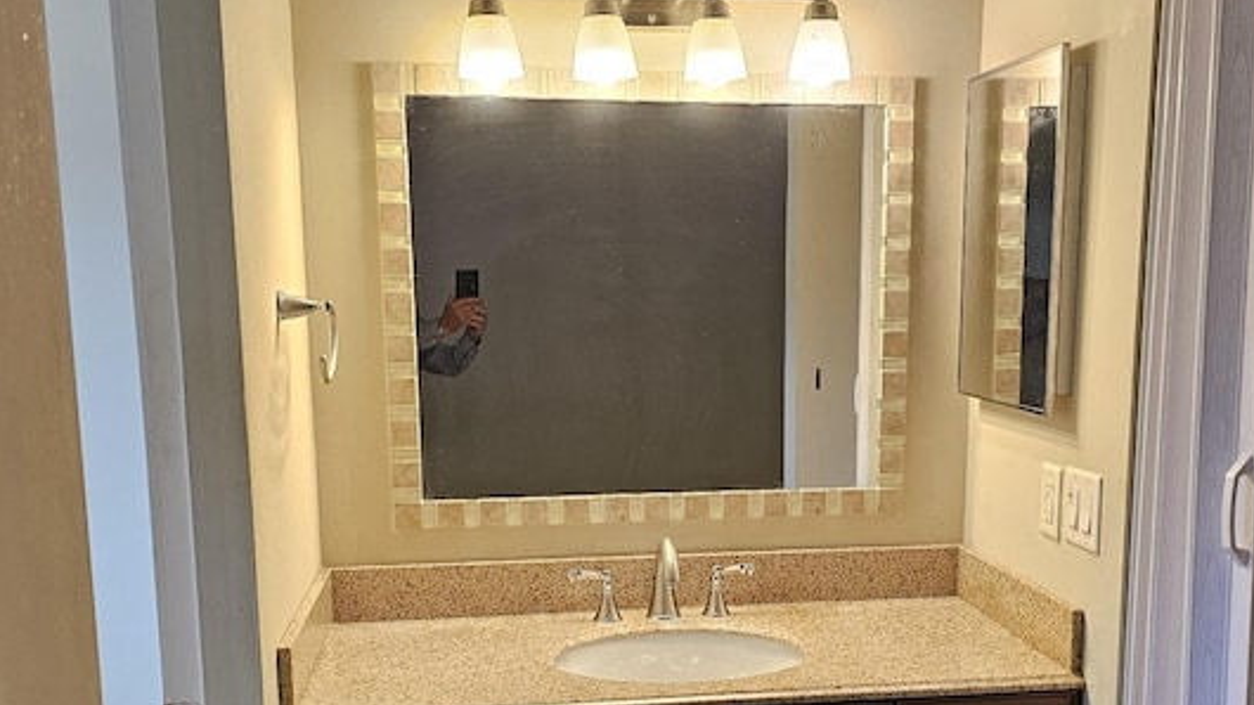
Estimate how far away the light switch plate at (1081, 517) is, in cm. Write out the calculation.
Edges: (1083, 470), (1079, 550)
Actual size ≈ 12.5 cm
Apparent size = √((1083 − 1079)² + (550 − 470)²) = 80 px
Focal length ≈ 1350 px
Depth = focal length × actual size ÷ apparent size = 1350 × 12.5 ÷ 80 = 210.9 cm
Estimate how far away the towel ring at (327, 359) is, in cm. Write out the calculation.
Edges: (275, 294), (337, 370)
Actual size ≈ 15.6 cm
Apparent size = √((337 − 275)² + (370 − 294)²) = 98 px
Depth = focal length × actual size ÷ apparent size = 1350 × 15.6 ÷ 98 = 214.9 cm
